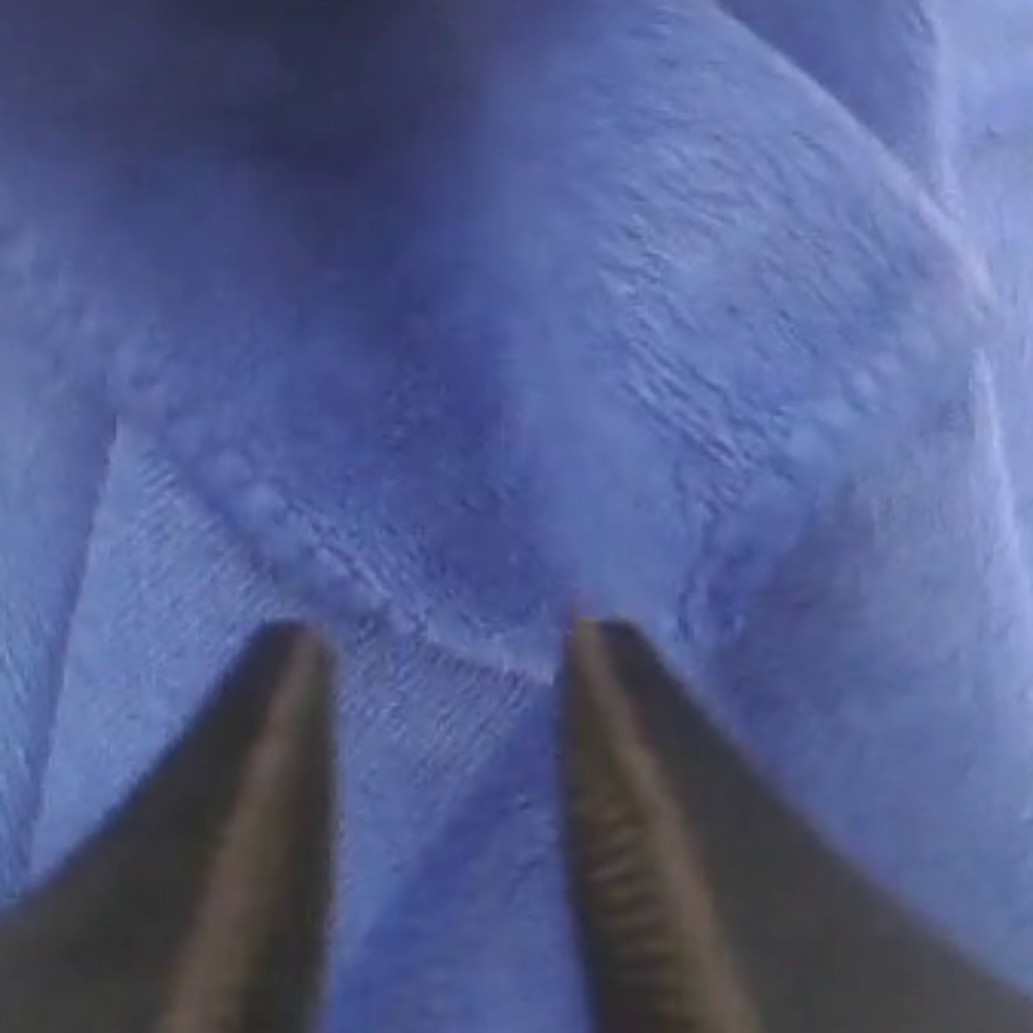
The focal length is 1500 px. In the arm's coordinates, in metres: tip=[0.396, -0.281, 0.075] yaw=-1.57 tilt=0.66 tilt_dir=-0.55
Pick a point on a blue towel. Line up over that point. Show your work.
Blue towel: pixel (136, 313)
Where the gripper would land: (288, 702)
Gap right in the image ≈ -0.019 m
Gap up in the image ≈ 0.038 m
Image right, in the arm's axes = (cos(yaw), sin(yaw)) = (cos(-1.57), sin(-1.57)) = (0.001, -1.000)
Image up, in the arm's axes = (-sin(yaw), cos(yaw)) = (1.000, 0.001)
Move = gap right × image right + gap up × image up = -0.019 × (0.001, -1.000) + 0.038 × (1.000, 0.001) = (0.038, 0.019) m
Target = tip + move = (0.396, -0.281) + (0.038, 0.019) = (0.434, -0.262) m
Length of the move = √(0.038² + 0.019²) = 0.042 m
Lined up already (within 0.02 m)? 0.042 ≥ 0.02, so no
